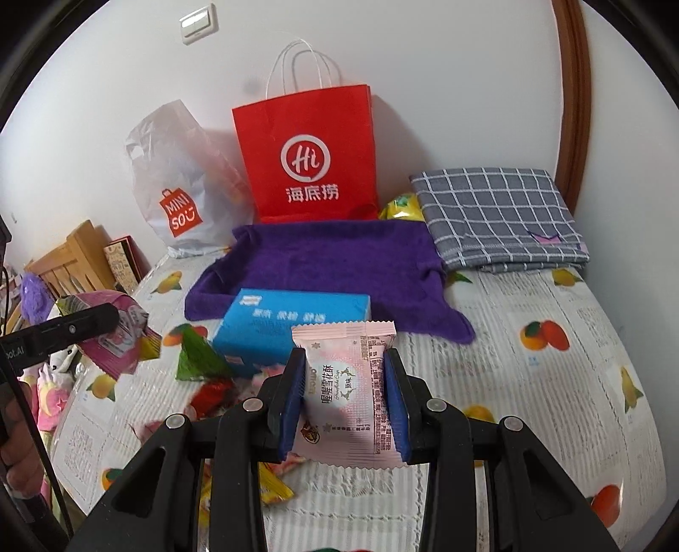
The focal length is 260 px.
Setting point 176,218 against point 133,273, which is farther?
point 133,273

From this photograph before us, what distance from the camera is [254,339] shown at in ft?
0.782

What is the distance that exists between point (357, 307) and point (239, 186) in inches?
14.94

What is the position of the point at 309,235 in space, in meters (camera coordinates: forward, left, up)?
(0.472, 0.064, 0.097)

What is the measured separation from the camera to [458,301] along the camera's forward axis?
0.327m

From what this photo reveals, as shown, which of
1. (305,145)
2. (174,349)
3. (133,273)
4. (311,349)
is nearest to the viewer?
(311,349)

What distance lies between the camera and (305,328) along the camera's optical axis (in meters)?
0.129

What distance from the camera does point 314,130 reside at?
359 mm

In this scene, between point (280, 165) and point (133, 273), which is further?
point (133, 273)

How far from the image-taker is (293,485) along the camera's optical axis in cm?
17.7

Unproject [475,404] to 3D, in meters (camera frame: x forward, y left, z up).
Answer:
(0.218, -0.129, -0.114)

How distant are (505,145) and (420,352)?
485 mm

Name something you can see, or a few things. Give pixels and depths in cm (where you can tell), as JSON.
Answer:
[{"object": "folded grey checked cloth", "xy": [501, 212], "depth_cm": 41.3}, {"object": "fruit-print sheet", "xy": [531, 382], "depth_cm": 22.0}, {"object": "pale pink snowflake-crisp packet", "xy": [348, 382], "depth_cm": 10.2}, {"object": "green wrapper", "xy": [197, 361], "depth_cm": 24.4}, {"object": "blue tissue pack", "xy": [293, 323]}]

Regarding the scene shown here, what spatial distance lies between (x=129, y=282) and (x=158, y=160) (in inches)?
23.46

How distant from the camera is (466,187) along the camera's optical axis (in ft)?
1.442

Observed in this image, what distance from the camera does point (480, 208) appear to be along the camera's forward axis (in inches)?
16.53

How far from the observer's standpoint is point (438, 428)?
0.068m

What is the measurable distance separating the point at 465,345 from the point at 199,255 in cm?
52.5
